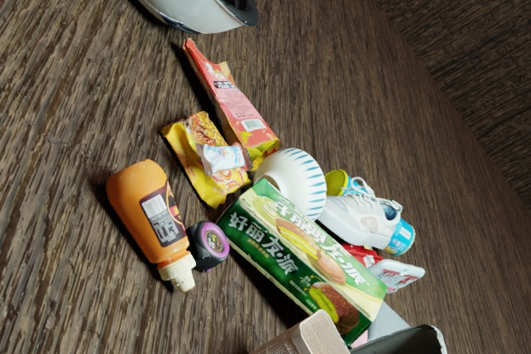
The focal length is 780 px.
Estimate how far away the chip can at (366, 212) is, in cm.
143.8
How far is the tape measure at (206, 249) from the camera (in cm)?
93.4
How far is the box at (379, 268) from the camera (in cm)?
133.5
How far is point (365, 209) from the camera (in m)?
1.248
